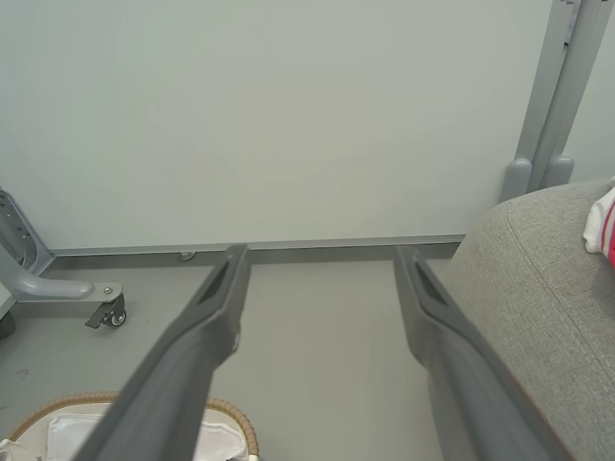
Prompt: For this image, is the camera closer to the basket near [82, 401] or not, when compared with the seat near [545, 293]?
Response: no

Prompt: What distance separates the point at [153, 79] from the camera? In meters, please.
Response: 0.56

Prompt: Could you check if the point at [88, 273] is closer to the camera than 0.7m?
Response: no

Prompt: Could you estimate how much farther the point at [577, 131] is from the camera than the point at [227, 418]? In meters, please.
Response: 0.17

